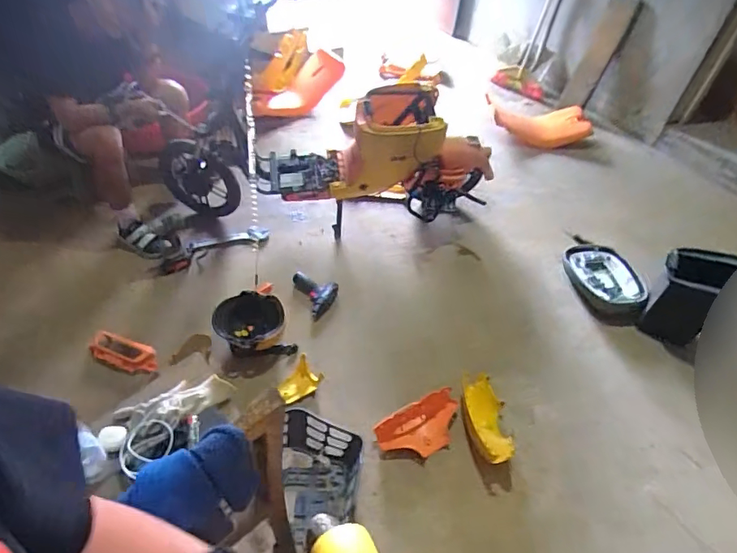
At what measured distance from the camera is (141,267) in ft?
6.587

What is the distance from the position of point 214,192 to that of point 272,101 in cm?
76.2

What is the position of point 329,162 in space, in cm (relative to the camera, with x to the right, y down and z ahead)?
(-17.0, -49.2, 203.3)

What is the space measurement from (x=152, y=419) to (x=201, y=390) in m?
0.117

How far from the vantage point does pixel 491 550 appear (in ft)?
4.507

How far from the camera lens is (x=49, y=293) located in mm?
2009

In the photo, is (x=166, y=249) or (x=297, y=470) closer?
(x=297, y=470)

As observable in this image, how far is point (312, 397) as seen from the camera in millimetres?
1592

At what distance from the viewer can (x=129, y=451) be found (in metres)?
0.966

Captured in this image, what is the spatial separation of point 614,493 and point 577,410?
27.1 centimetres

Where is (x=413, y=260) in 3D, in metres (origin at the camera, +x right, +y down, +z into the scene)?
(0.208, -0.074, 2.185)

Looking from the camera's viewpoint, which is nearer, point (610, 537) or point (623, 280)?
point (610, 537)

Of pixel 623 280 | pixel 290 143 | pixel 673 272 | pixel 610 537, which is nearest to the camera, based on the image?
pixel 610 537

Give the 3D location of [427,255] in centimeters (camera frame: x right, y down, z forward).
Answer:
(25.7, -9.4, 206.0)

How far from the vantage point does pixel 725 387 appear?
2105mm

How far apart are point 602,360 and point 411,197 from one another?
100.6 centimetres

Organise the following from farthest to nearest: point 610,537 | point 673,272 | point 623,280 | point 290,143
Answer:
point 290,143 → point 623,280 → point 673,272 → point 610,537

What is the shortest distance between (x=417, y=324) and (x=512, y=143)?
140.1cm

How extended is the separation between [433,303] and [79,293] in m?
1.488

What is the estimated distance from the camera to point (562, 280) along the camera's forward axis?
1.994 metres

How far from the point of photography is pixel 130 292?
1992 millimetres

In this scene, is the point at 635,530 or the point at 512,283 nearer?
the point at 635,530

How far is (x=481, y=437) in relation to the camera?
4.852 feet
